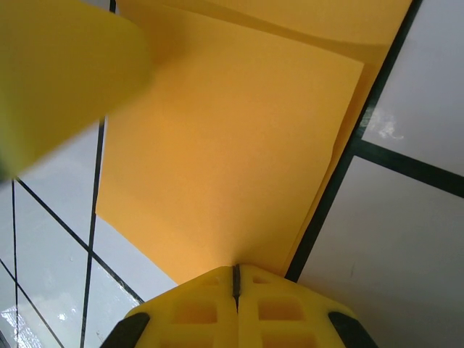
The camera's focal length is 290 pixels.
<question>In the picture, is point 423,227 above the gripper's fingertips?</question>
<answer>Yes</answer>
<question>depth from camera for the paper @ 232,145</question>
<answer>Approximately 3.4 in</answer>
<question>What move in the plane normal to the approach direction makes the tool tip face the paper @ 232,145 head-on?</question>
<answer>0.1 in left, then 1.7 in up</answer>
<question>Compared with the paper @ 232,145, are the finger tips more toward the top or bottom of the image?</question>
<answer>Bottom</answer>
